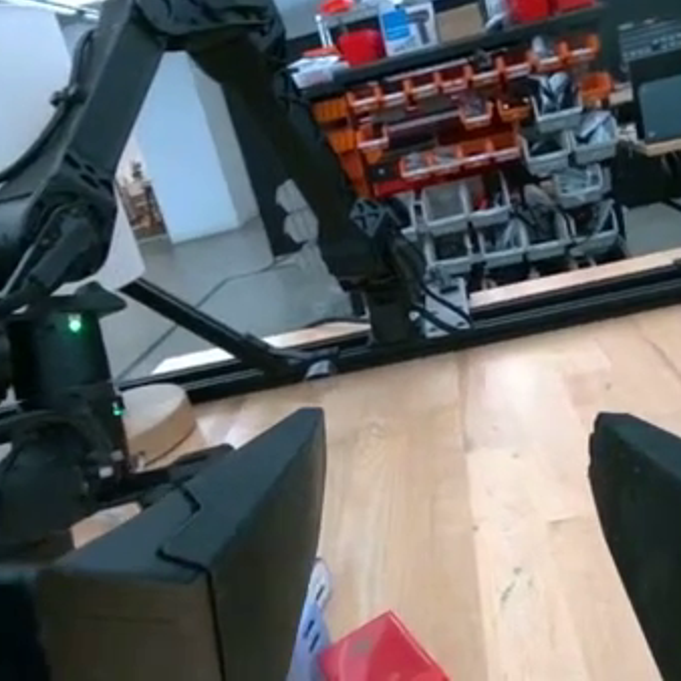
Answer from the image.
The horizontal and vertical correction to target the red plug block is 1.7 cm to the left and 20.2 cm down.
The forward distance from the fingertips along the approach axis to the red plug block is 13.9 cm.
